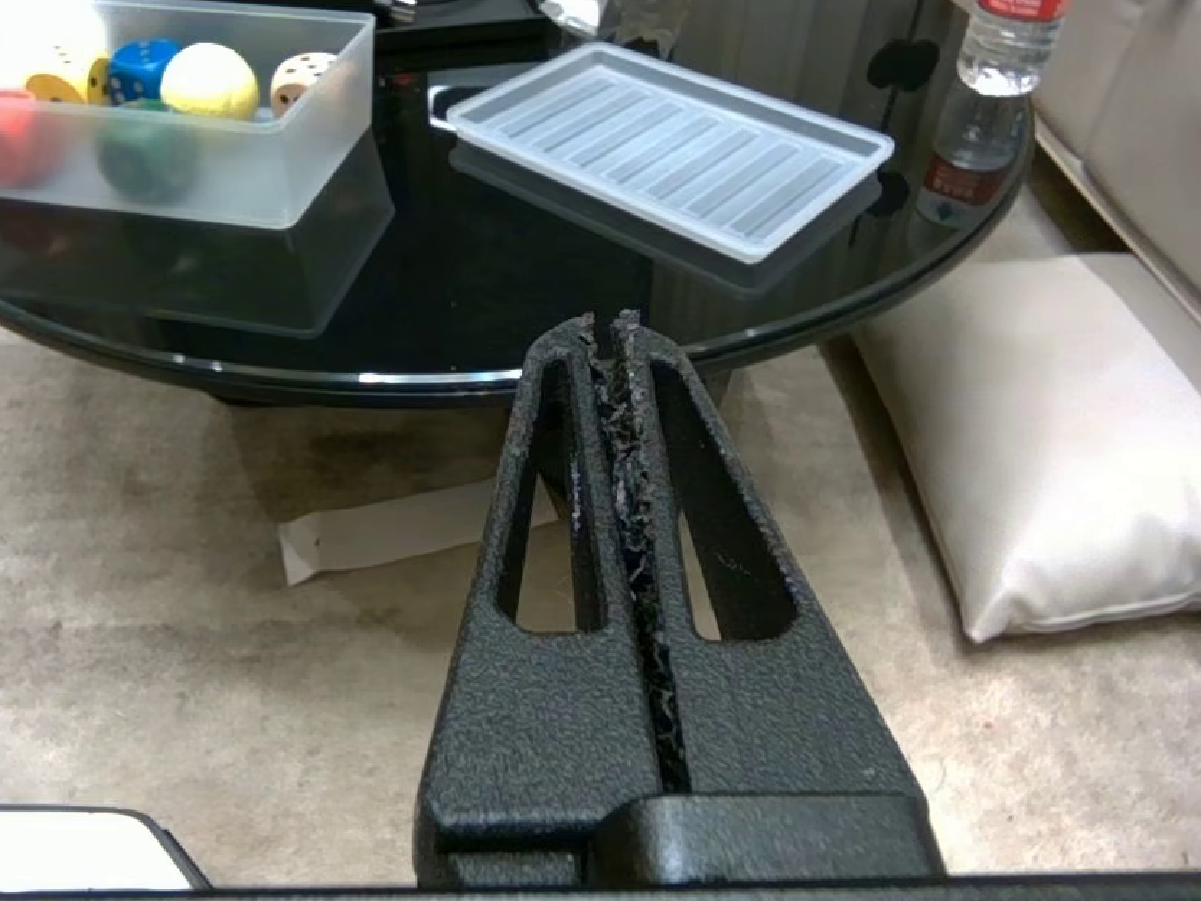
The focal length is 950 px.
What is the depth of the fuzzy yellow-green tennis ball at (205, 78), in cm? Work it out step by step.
Real span ≈ 6.1 cm
Endpoints: (163, 74), (256, 84)
Span in the image = √((256 − 163)² + (84 − 74)²) = 94 px
Distance = focal length × real span ÷ span in the image = 950 × 6.1 ÷ 94 = 61.6 cm
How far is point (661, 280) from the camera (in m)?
0.552
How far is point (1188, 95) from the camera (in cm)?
96.5
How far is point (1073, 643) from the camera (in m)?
0.825
